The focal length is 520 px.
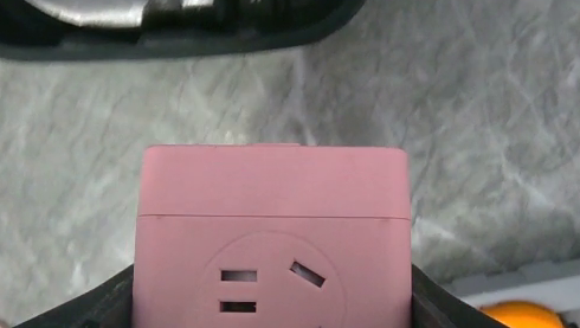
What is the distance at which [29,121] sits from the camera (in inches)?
8.37

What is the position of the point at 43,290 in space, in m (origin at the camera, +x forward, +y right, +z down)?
(0.235, -0.114, 0.059)

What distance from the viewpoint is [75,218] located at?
0.731 ft

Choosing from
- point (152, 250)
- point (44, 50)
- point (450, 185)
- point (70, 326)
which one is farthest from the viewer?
point (450, 185)

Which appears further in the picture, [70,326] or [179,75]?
[179,75]

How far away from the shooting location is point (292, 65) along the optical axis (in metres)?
0.20

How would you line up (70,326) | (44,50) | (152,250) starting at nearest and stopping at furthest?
(70,326)
(152,250)
(44,50)

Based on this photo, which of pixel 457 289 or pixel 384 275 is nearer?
pixel 384 275

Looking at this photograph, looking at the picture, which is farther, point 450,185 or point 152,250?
point 450,185

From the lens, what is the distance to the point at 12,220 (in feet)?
0.74

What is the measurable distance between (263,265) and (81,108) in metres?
0.14

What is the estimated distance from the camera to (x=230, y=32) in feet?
0.54

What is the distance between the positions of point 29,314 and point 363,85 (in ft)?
0.61

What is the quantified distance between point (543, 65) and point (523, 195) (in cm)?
4.9

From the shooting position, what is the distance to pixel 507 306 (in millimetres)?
188

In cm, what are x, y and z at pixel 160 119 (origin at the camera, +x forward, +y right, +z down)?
(20.6, -5.1, -1.8)

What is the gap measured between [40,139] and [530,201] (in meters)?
0.20

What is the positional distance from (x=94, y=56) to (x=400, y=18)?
106mm

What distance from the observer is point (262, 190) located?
0.11 m

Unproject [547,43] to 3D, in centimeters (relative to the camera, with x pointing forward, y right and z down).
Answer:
(18.2, 9.1, -4.2)

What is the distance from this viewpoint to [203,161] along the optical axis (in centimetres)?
11.4

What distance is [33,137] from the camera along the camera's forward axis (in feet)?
0.70

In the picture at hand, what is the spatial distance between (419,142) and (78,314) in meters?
0.14
